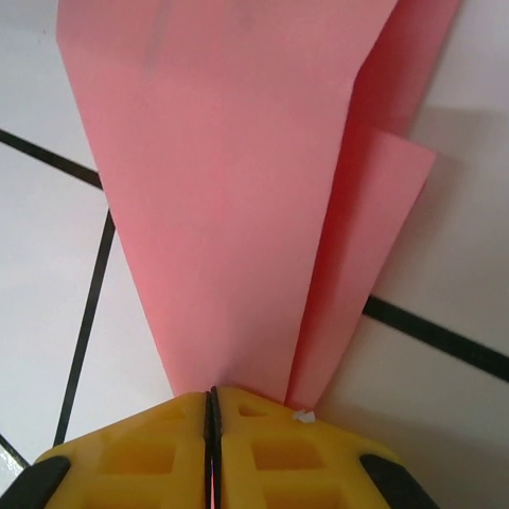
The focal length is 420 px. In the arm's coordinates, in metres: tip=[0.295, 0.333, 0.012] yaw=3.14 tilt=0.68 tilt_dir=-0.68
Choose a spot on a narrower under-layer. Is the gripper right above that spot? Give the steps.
Narrower under-layer: pixel (364, 265)
Going straight down, the gripper lands at: (220, 409)
Error right in the image ≈ 0.032 m
Error up in the image ≈ 0.034 m
Image right, in the arm's axes = (cos(yaw), sin(yaw)) = (cos(3.14), sin(3.14)) = (-1.000, 0.002)
Image up, in the arm's axes = (-sin(yaw), cos(yaw)) = (-0.002, -1.000)
Move = error right × image right + error up × image up = 0.032 × (-1.000, 0.002) + 0.034 × (-0.002, -1.000) = (-0.032, -0.034) m
Target = tip + move = (0.295, 0.333) + (-0.032, -0.034) = (0.263, 0.299) m
Length of the move = √((-0.032)² + (-0.034)²) = 0.047 m
Lined up (within 0.02 m)? 0.047 ≥ 0.02, so no
